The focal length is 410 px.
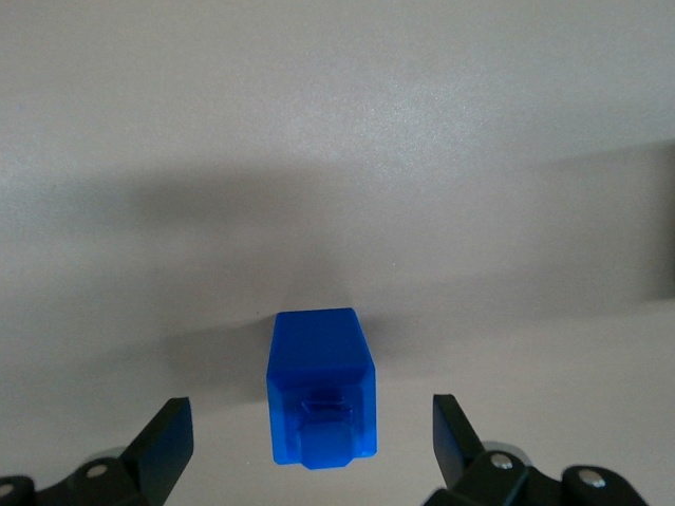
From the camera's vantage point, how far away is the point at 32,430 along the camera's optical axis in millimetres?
239

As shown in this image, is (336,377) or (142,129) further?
(142,129)

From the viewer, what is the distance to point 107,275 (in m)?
0.223

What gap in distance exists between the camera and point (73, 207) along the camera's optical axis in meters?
0.214

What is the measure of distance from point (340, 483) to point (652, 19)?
32.5 cm

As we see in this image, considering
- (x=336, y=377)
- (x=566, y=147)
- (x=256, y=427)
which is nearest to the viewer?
(x=336, y=377)

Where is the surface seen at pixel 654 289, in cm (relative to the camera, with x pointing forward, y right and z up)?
(24.8, 19.7, -2.3)

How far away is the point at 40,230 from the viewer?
21.6 centimetres

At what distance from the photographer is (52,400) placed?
0.774ft

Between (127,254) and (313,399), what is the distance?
13.2cm

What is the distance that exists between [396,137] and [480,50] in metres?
0.063

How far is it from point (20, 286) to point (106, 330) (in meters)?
0.049

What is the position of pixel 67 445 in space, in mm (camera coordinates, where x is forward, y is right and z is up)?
(242, -162, -115)

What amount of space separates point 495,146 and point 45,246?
0.250m

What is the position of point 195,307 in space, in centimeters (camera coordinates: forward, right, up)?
(23.1, -8.0, -3.1)

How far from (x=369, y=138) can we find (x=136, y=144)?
0.121 meters

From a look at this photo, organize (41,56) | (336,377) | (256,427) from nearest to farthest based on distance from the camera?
(336,377) < (41,56) < (256,427)

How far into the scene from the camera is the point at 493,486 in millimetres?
87

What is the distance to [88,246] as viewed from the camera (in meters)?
0.219

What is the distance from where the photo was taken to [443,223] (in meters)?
0.230

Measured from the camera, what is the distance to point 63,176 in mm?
211

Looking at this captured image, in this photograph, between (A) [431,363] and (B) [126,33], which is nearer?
(B) [126,33]

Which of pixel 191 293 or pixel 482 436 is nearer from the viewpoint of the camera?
pixel 191 293
